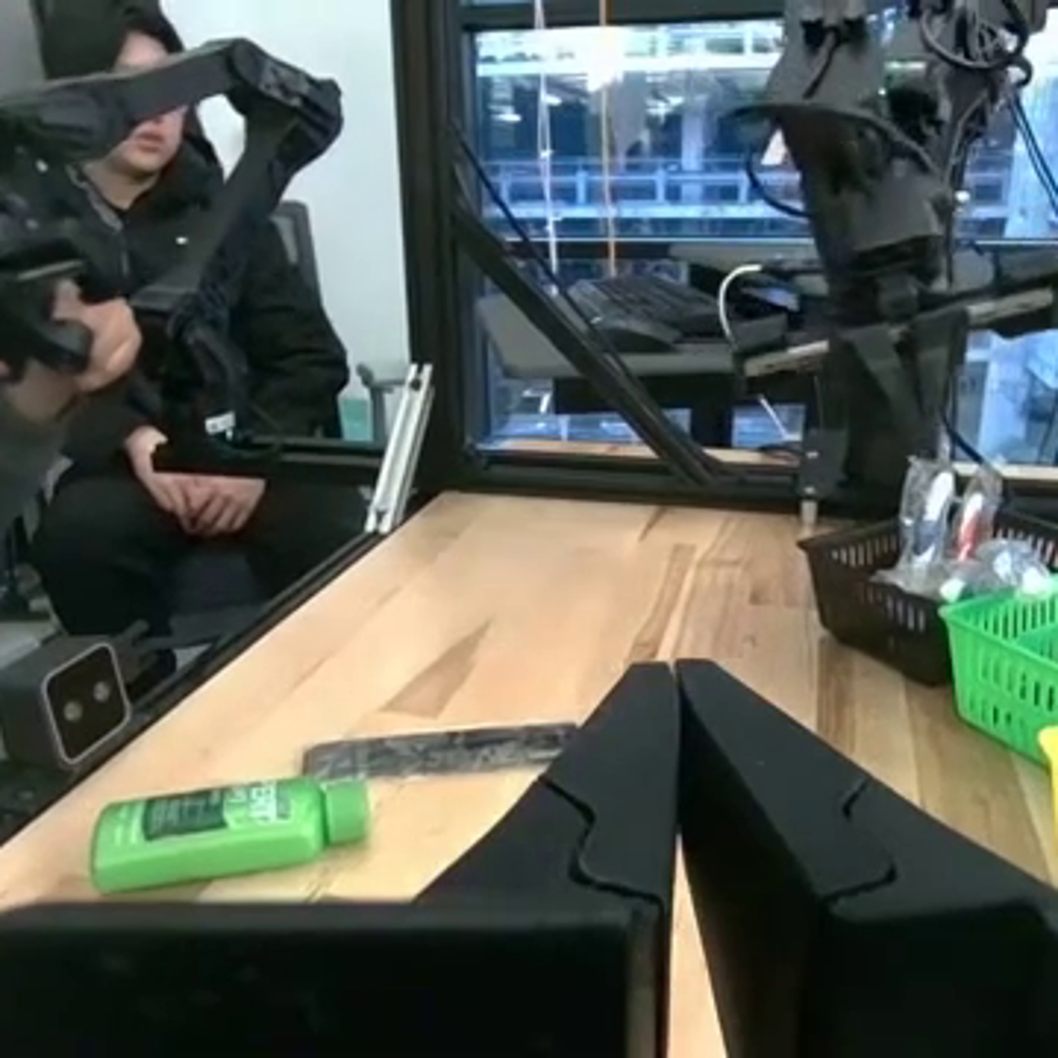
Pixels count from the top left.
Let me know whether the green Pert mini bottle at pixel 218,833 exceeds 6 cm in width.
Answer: no
